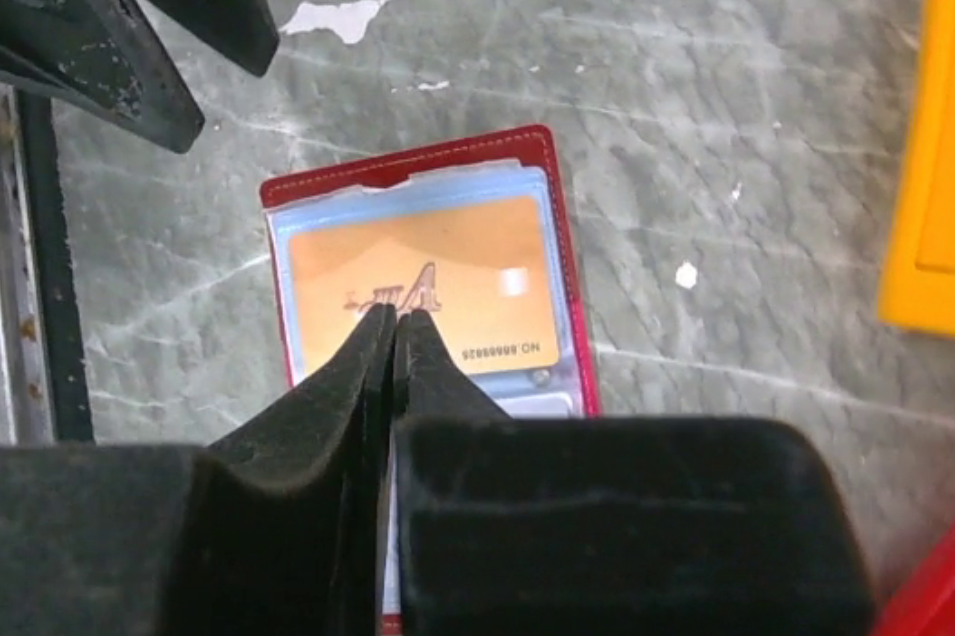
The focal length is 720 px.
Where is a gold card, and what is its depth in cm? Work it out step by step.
Position in the image: (468, 265)
Opposite edges: (297, 313), (548, 279)
Size in the image = sqrt((548 - 297)^2 + (313 - 279)^2) = 253 px
Physical size: about 8.5 cm
Depth = focal length * physical size / size in the image = 720 * 8.5 / 253 = 24.2 cm
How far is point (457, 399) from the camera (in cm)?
9.3
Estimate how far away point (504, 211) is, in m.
0.23
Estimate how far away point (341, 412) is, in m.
0.09
